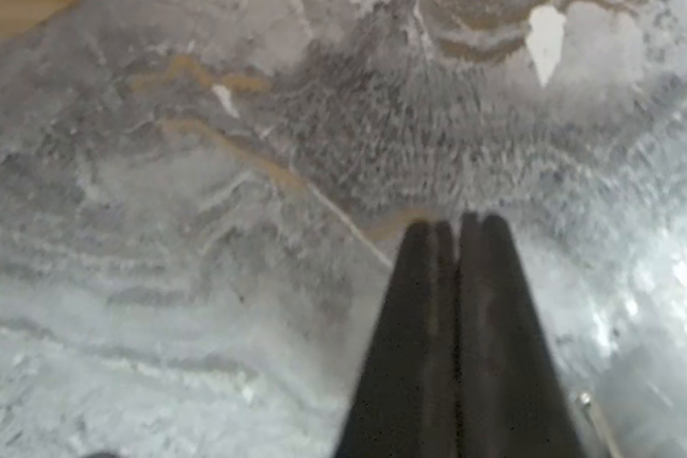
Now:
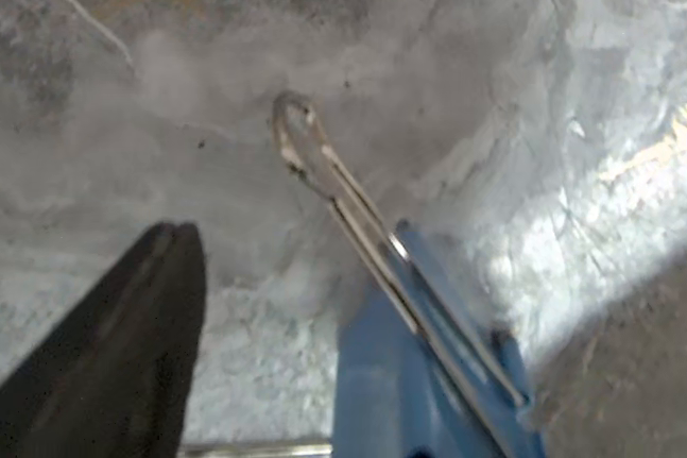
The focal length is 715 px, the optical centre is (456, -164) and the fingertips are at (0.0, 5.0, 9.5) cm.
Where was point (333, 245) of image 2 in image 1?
out of view
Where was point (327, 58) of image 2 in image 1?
[594, 303]
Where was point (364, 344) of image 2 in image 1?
out of view
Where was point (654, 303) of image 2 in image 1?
out of view
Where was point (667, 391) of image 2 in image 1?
out of view
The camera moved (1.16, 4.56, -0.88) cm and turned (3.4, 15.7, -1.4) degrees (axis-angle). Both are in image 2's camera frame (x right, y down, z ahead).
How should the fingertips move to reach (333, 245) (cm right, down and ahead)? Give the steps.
Match in image 1: out of view, so can't triangulate
Depth ≈ 12.9 cm
Right of the camera ≈ -2.2 cm
Down from the camera ≈ 6.9 cm
Offset = (right, down, depth) - fingertips = (-2.2, 6.9, 12.9) - (0.0, 5.0, 9.5) = (-2.2, 1.9, 3.4) cm
Would closing now pinch that exact spot? no
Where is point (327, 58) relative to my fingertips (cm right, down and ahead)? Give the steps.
Match in image 1: (594, 303)
Lens distortion: small
With the camera's turn undone = (594, 303) rotated by (-3.4, -15.7, 1.4) degrees = (386, 360)
Disparity in y = 360 - 58 = 302 px
Pixels from centre = 360 - (-164) = 524 px
Depth = (focal length · move down - pixels from centre · move ahead) / disparity = (715 · 4.56 - 524 · (-0.88)) / 302 = (3260.4 - (-461.12)) / 302 = 3721.52 / 302 = 12.3 cm
Right of the camera ≈ -2.2 cm
Down from the camera ≈ 3.6 cm
Offset = (right, down, depth) - fingertips = (-2.2, 3.6, 12.3) - (0.0, 5.0, 9.5) = (-2.2, -1.4, 2.8) cm
Would closing now pinch that exact spot? no
